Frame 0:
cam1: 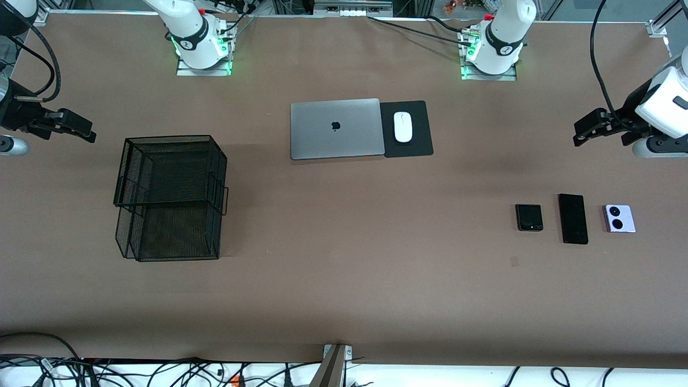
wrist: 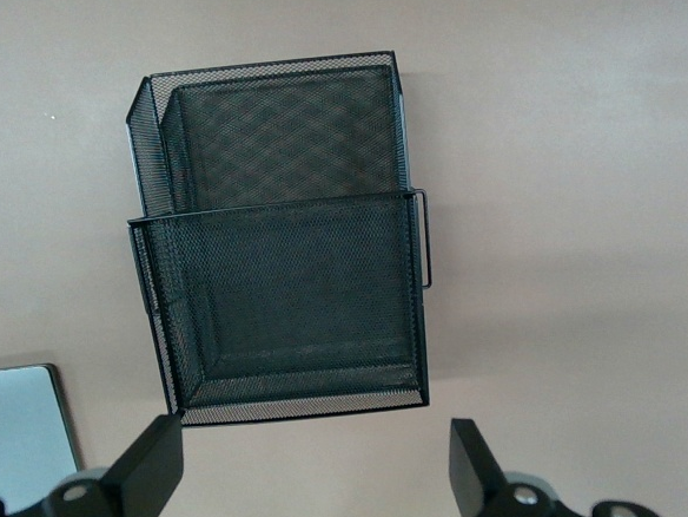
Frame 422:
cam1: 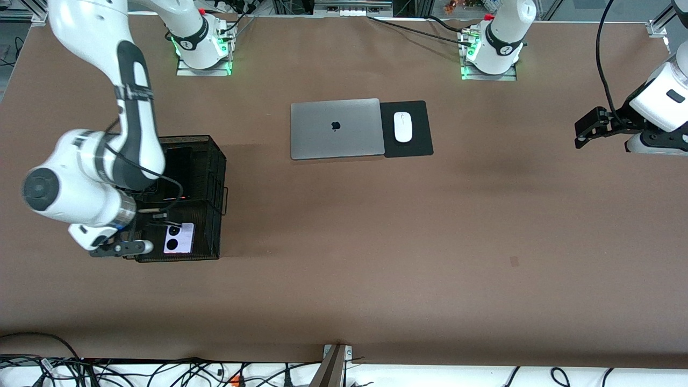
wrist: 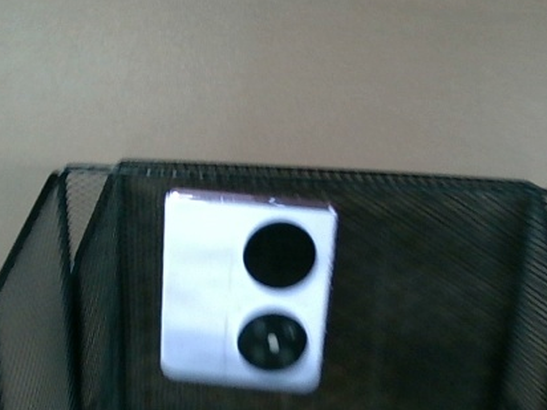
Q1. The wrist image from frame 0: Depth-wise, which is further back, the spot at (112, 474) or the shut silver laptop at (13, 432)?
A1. the shut silver laptop at (13, 432)

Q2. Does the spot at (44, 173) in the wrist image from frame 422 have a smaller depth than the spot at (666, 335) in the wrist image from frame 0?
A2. yes

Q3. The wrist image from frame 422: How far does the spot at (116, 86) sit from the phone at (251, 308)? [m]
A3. ~0.16 m

